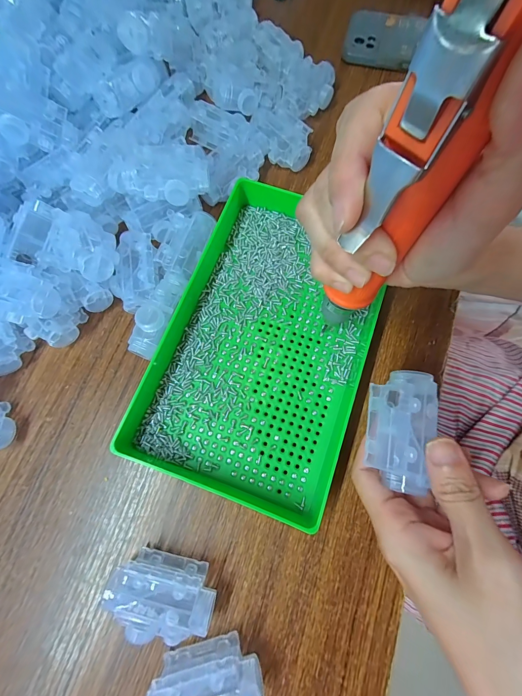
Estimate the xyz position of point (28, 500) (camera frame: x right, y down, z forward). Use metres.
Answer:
(-0.177, 0.116, 0.231)

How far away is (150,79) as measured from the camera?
304mm

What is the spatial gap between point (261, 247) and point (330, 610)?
11.33 inches

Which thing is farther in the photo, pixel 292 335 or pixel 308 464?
pixel 292 335

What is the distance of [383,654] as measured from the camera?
20.1cm

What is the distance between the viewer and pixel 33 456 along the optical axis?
24.1cm

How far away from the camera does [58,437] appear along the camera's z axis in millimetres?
246

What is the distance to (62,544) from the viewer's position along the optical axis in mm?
223

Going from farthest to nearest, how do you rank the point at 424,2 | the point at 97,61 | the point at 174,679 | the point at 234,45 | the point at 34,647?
the point at 424,2 → the point at 234,45 → the point at 97,61 → the point at 34,647 → the point at 174,679

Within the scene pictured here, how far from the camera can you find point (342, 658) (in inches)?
7.89

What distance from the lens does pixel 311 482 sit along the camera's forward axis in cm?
22.3

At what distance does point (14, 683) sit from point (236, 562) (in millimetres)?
162

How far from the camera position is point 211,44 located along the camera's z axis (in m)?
0.343

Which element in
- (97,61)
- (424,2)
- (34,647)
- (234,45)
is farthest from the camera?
(424,2)

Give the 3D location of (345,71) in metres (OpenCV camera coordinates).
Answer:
(0.097, -0.316, 0.354)

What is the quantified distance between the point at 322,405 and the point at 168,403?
0.122 metres

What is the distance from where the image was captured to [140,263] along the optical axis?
0.261m

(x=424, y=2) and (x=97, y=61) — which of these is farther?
(x=424, y=2)

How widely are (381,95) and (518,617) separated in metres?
0.210

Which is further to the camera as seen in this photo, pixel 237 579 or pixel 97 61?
pixel 97 61

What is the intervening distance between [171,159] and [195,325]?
0.142 meters

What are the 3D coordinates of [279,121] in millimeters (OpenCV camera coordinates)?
(18, -223, 304)

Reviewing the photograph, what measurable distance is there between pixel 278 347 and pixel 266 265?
0.076 m
